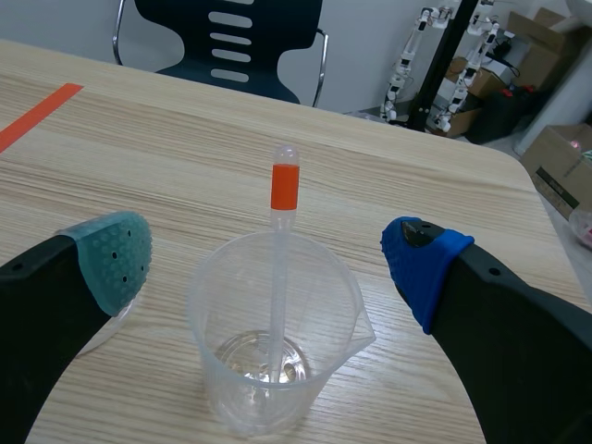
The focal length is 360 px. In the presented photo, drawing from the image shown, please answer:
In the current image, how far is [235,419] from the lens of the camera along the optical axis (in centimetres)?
19.0

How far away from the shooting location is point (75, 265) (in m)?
0.089

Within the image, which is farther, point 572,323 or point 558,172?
point 558,172

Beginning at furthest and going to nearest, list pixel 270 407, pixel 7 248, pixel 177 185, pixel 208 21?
1. pixel 208 21
2. pixel 177 185
3. pixel 7 248
4. pixel 270 407

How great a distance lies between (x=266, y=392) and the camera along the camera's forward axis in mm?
132

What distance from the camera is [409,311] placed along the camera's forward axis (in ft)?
0.900

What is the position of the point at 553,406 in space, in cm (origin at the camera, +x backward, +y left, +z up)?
(-6.5, -4.6, -3.4)

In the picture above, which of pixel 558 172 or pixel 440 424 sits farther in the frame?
pixel 558 172

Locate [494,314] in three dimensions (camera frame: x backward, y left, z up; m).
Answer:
(-0.078, -0.042, -0.021)

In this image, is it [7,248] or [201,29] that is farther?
[201,29]

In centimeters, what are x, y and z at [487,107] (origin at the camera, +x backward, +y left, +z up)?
(-182.4, -94.7, 57.1)

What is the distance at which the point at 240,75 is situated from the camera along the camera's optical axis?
1.055 m

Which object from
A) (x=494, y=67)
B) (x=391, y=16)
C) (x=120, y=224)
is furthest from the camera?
(x=494, y=67)

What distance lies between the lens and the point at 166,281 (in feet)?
0.843

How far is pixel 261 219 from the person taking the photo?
31.2 centimetres

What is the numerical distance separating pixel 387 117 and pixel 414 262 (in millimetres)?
1687

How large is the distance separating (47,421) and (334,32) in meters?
1.550

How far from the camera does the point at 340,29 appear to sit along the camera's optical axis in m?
1.442

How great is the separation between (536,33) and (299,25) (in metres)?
1.554

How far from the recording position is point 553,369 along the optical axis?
0.064 m

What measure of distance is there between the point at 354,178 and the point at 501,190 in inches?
6.78

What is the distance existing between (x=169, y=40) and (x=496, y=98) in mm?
1536

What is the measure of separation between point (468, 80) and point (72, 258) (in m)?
1.836
